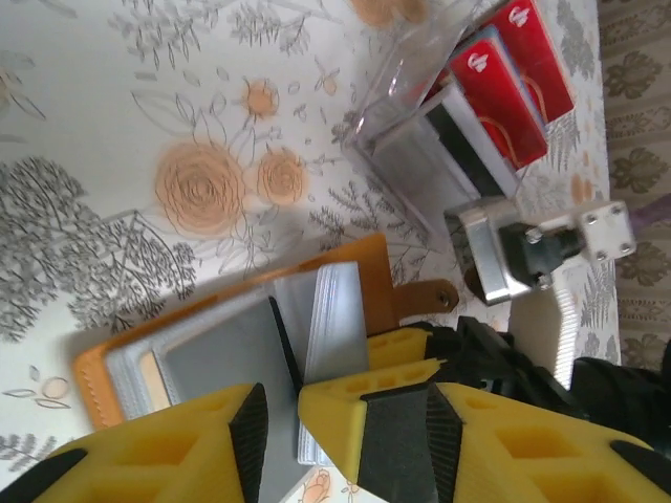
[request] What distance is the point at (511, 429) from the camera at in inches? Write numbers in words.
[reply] Three inches
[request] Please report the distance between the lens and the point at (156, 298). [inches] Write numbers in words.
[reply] Six inches
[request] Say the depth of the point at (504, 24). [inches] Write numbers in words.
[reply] Nine inches
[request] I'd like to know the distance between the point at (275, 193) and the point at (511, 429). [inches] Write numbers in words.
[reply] Six inches
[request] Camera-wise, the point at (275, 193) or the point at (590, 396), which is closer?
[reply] The point at (590, 396)
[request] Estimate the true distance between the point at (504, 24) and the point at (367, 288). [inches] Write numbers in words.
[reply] Seven inches
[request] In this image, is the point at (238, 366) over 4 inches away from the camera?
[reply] Yes
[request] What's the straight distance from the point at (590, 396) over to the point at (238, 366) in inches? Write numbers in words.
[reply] Six inches
